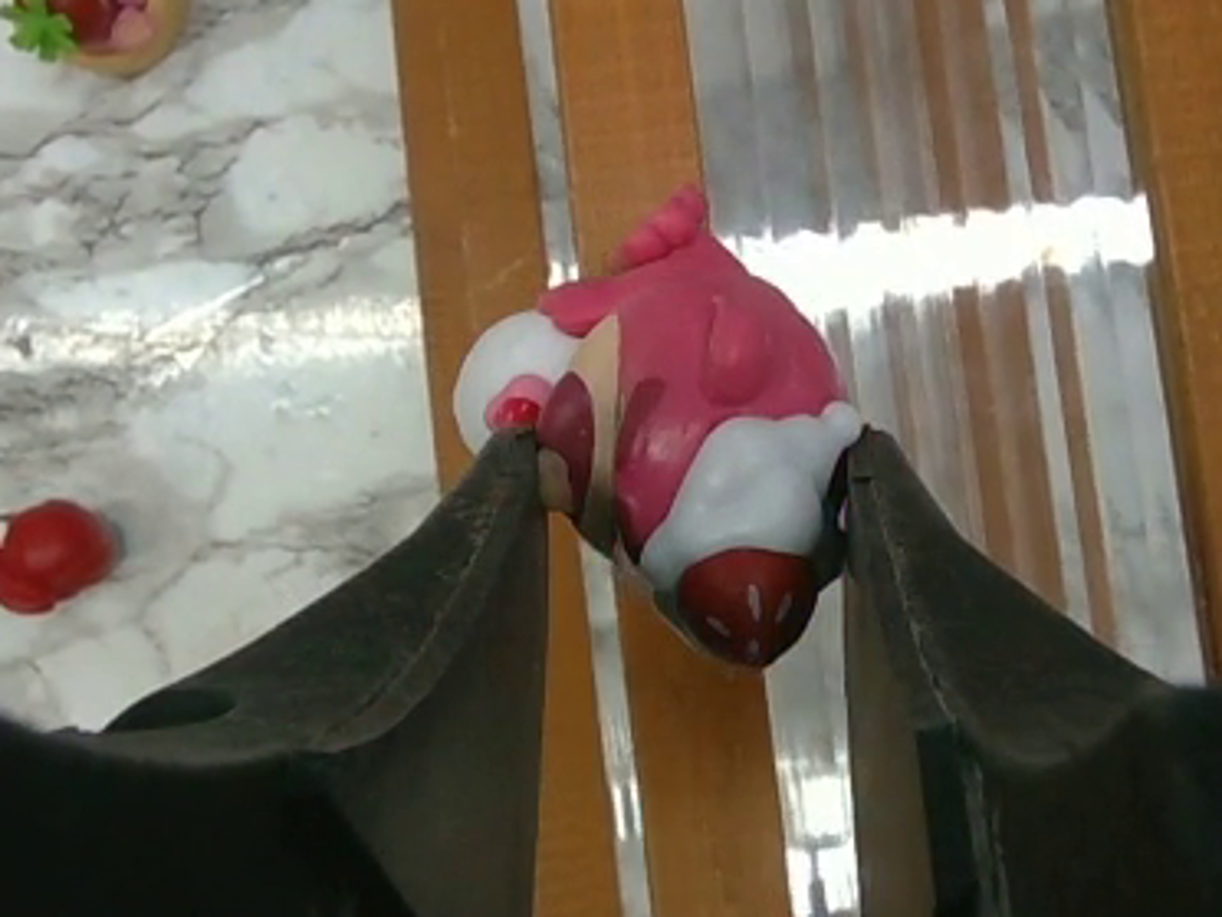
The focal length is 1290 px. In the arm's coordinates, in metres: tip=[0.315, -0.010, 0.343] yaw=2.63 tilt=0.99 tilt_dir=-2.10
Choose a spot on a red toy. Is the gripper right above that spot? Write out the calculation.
Red toy: pixel (60, 547)
Where the gripper would land: (705, 453)
Error right in the picture ≈ -0.216 m
Error up in the picture ≈ -0.032 m
Picture right, in the arm's axes = (cos(yaw), sin(yaw)) = (cos(2.63), sin(2.63)) = (-0.872, 0.490)
Picture up, in the arm's axes = (-sin(yaw), cos(yaw)) = (-0.490, -0.872)
Move = error right × picture right + error up × picture up = -0.216 × (-0.872, 0.490) + (-0.032) × (-0.490, -0.872) = (0.204, -0.078) m
New position = tip + move = (0.315, -0.010) + (0.204, -0.078) = (0.519, -0.088) m
Distance to move = √(0.204² + (-0.078)²) = 0.218 m
Lined up (within 0.02 m)? 0.218 ≥ 0.02, so no
